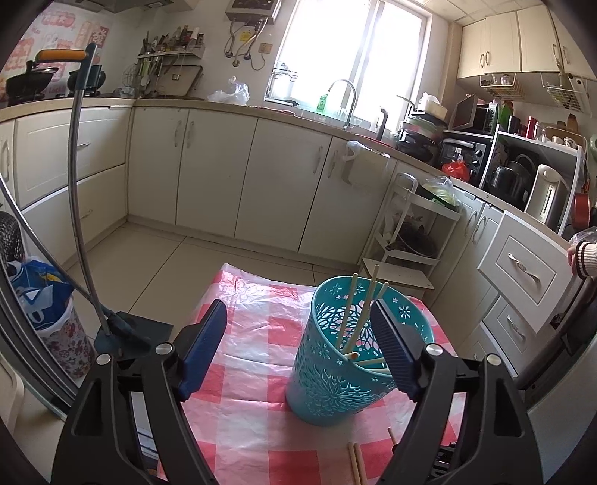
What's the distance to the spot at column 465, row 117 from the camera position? 1.083 metres
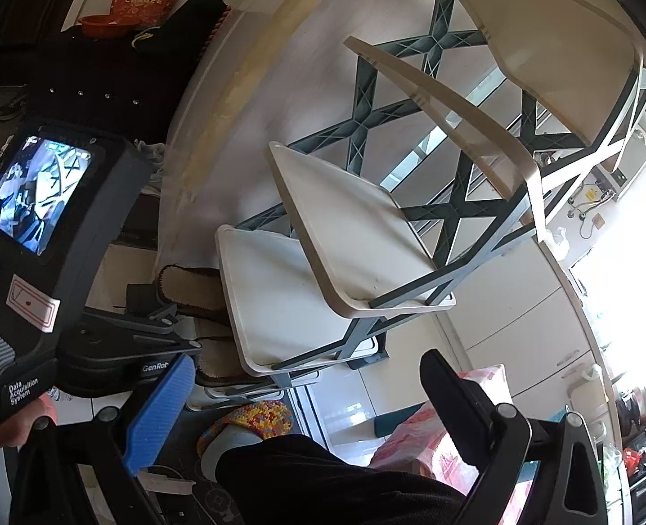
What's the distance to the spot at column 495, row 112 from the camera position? 0.364 metres
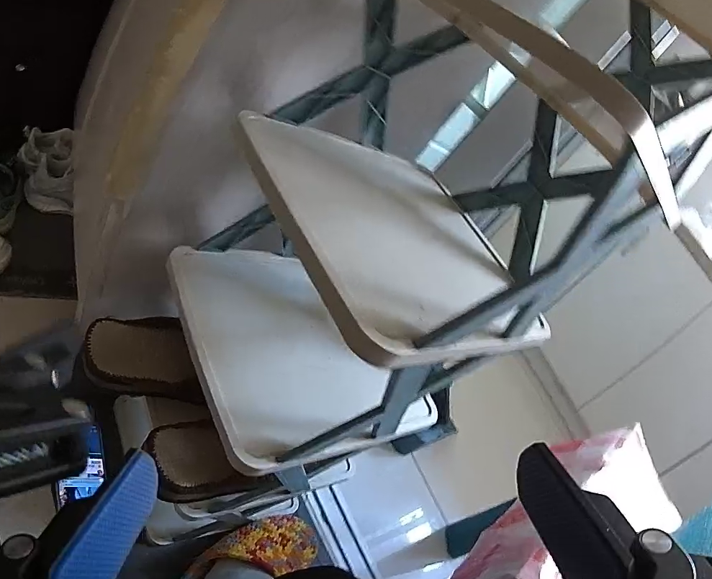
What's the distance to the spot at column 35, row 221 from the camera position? 0.687 metres
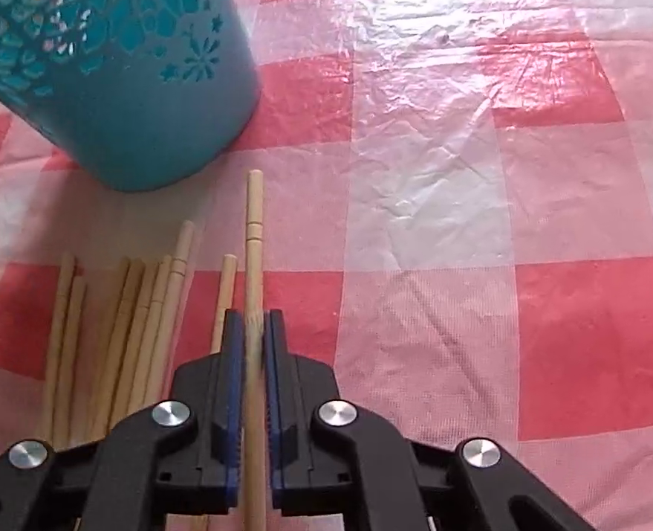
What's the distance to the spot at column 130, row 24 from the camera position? 0.118 metres
